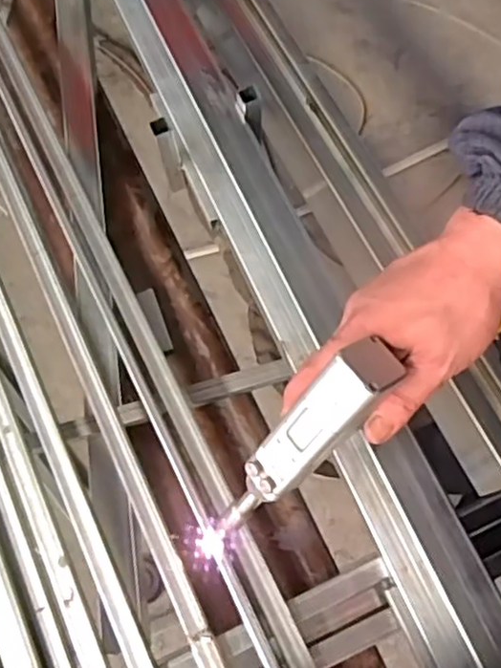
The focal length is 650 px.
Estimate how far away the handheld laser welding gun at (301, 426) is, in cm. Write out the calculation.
Edges: (388, 345), (221, 533)
Actual span ~ 16.4 cm
Apparent span = sqrt((388 - 221)**2 + (533 - 345)**2) = 251 px
Depth = focal length * actual span / apparent span = 650 * 16.4 / 251 = 42.5 cm
